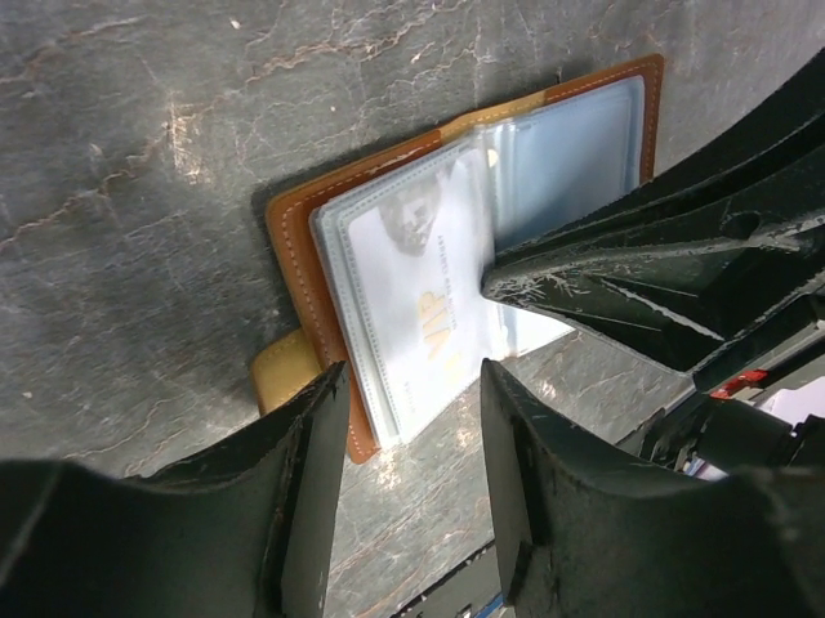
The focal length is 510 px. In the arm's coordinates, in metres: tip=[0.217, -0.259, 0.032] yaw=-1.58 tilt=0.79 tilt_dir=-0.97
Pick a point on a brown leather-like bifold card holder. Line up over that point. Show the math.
Brown leather-like bifold card holder: pixel (290, 363)
Going straight down, the gripper lands at: (379, 354)
Gap right in the image ~ -0.027 m
Gap up in the image ~ 0.005 m
Image right, in the arm's axes = (cos(yaw), sin(yaw)) = (cos(-1.58), sin(-1.58)) = (-0.009, -1.000)
Image up, in the arm's axes = (-sin(yaw), cos(yaw)) = (1.000, -0.009)
Move = gap right * image right + gap up * image up = -0.027 * (-0.009, -1.000) + 0.005 * (1.000, -0.009) = (0.005, 0.027) m
New position = tip + move = (0.217, -0.259) + (0.005, 0.027) = (0.222, -0.232) m
Distance to move = sqrt(0.005**2 + 0.027**2) = 0.027 m
Lined up before the move (within 0.02 m)? 0.027 >= 0.02, so no
